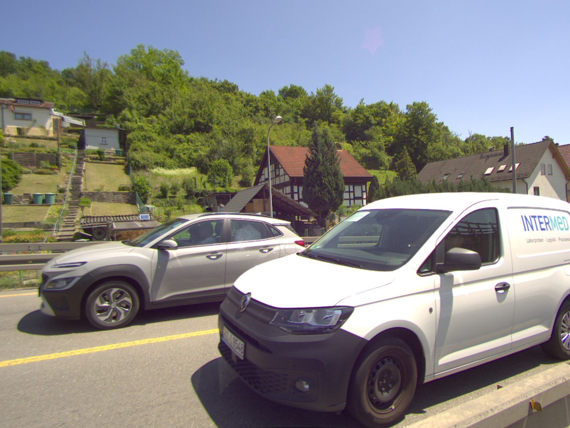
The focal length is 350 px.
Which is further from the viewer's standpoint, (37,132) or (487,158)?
(37,132)

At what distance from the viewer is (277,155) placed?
37274mm

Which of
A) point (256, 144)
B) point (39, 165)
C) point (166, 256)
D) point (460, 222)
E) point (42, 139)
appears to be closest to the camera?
point (460, 222)

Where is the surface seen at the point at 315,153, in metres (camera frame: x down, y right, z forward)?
(-4.66, 2.44, 28.12)

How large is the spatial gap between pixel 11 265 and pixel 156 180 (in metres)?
34.3

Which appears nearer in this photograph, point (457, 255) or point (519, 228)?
point (457, 255)

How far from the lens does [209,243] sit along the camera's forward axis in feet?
18.0

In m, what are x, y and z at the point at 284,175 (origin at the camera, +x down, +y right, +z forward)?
(-3.80, -0.09, 36.23)

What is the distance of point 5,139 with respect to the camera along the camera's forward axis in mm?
45272

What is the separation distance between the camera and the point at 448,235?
4963mm

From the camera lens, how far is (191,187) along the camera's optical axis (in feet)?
123

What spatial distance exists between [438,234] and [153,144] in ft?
168

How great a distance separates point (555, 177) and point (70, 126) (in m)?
73.0

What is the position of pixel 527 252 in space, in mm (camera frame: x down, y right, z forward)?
(346, 2285, 3211)

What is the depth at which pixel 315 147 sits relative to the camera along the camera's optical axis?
2822 cm

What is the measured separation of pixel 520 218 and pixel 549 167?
52.0 metres

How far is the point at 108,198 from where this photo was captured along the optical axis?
114ft

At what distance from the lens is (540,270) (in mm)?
3551

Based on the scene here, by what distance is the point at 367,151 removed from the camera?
227 feet

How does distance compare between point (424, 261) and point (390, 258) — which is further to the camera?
point (390, 258)

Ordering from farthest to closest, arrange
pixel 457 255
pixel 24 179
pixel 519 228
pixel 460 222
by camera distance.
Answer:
pixel 24 179, pixel 460 222, pixel 519 228, pixel 457 255

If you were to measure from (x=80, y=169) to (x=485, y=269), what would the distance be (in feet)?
155

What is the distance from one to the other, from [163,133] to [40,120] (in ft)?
55.6
